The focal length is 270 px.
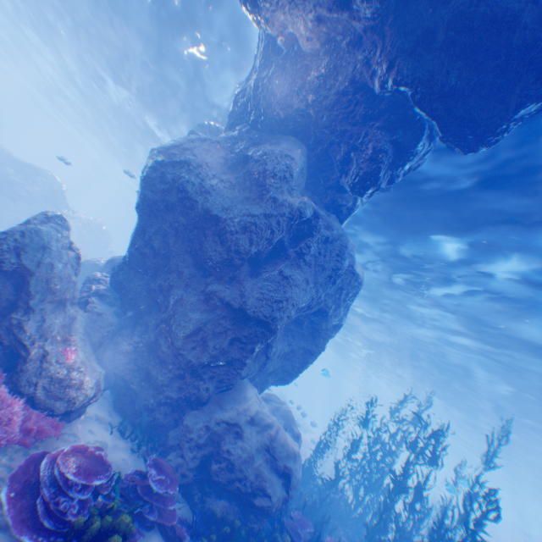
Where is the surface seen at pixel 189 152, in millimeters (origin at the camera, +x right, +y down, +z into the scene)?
(-2688, -3914, 8914)

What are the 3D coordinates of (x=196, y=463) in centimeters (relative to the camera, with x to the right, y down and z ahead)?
(-204, 531, 746)

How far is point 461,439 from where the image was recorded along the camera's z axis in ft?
111

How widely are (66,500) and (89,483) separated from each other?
0.33m

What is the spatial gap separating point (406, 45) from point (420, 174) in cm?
508

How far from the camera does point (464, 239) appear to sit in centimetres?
1082

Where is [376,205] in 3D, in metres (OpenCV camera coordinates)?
(4.89, -3.05, 12.58)

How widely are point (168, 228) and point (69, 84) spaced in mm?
31744

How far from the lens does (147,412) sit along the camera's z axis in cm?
830

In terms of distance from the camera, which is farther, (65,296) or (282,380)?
(282,380)

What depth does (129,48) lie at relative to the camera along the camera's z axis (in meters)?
16.0

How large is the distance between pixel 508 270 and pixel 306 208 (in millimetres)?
8572

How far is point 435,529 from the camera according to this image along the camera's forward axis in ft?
26.2

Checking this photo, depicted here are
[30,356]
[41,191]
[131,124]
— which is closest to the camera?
[30,356]

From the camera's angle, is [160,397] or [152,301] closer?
[160,397]

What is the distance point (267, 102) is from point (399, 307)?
50.9ft

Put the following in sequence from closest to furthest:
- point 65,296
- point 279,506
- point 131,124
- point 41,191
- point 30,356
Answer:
point 30,356, point 65,296, point 279,506, point 41,191, point 131,124

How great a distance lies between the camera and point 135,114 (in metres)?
22.9

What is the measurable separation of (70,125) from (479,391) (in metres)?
62.2

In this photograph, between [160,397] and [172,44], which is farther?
[172,44]

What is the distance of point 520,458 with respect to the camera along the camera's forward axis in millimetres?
25453

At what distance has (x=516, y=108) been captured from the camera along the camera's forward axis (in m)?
5.70

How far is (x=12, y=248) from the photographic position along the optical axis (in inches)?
237
